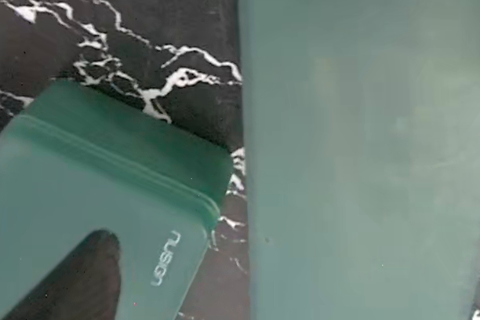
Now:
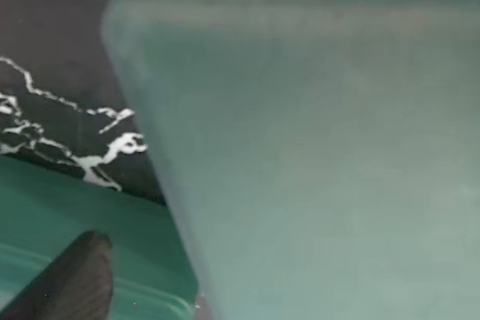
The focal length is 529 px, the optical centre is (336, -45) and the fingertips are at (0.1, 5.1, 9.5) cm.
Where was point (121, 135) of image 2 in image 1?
[177, 69]
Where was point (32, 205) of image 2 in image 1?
[107, 123]
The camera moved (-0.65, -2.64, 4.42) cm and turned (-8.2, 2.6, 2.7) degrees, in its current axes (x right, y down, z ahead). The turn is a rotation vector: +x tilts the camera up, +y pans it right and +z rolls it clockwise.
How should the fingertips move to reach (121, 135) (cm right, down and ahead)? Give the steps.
Match in image 1: (177, 69)
Lens distortion: small
Corrected for the turn = (177, 69) rotated by (8.2, -2.6, -2.7) degrees = (158, 1)
Shift in y = 1 - 135 = -134 px
Pixels from centre = 1 - (-45) = 46 px
Depth = (focal length * move down - pixels from centre * move ahead) / shift = (529 * (-2.64) - 46 * 4.42) / (-134) = (-1396.56 - 203.32) / (-134) = -1599.88 / (-134) = 11.9 cm
Right of the camera: about -4.8 cm
Down from the camera: about 3.8 cm
Offset = (right, down, depth) - fingertips = (-4.8, 3.8, 11.9) - (0.1, 5.1, 9.5) = (-4.9, -1.3, 2.4) cm
If I closed now, would that point be between the fingertips? no
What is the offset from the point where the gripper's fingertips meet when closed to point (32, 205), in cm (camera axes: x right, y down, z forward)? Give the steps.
Match in image 1: (107, 123)
Lens distortion: small
Corrected for the turn = (107, 123) rotated by (8.2, -2.6, -2.7) degrees = (93, 56)
Shift in y = 56 - 205 = -149 px
Pixels from centre = 56 - (-45) = 101 px
Depth = (focal length * move down - pixels from centre * move ahead) / shift = (529 * (-2.64) - 101 * 4.42) / (-149) = (-1396.56 - 446.42) / (-149) = -1842.98 / (-149) = 12.4 cm
Right of the camera: about -7.1 cm
Down from the camera: about 5.5 cm
Offset = (right, down, depth) - fingertips = (-7.1, 5.5, 12.4) - (0.1, 5.1, 9.5) = (-7.2, 0.4, 2.9) cm
If I closed now, would that point be between the fingertips? no
